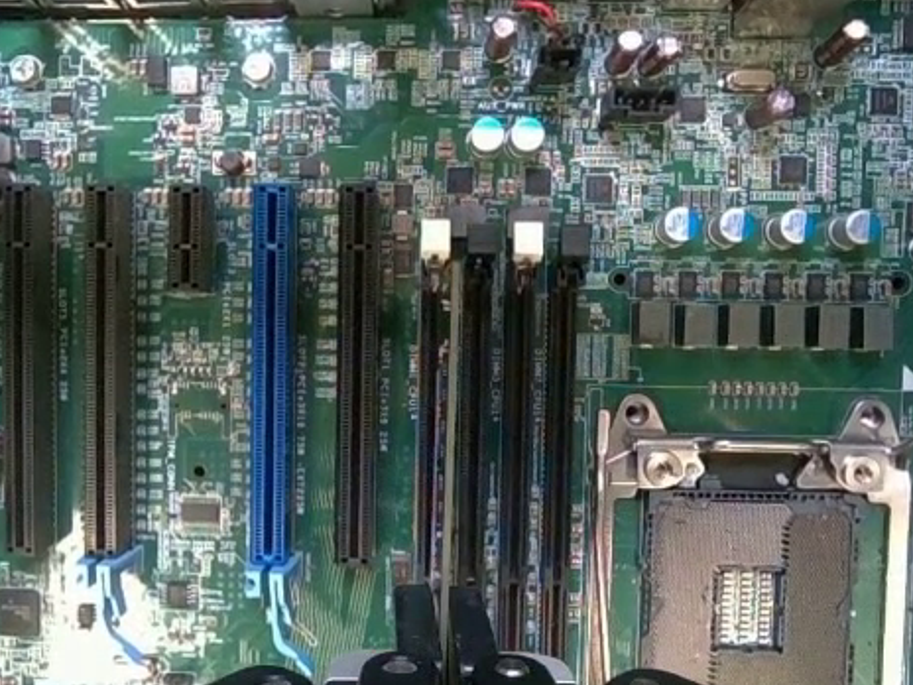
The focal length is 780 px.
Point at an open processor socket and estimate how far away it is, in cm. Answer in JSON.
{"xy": [746, 583], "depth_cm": 18.6}
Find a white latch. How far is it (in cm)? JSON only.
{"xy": [433, 243], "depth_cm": 17.1}
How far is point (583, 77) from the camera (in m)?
0.185
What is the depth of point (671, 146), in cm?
18.5
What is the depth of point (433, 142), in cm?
18.8
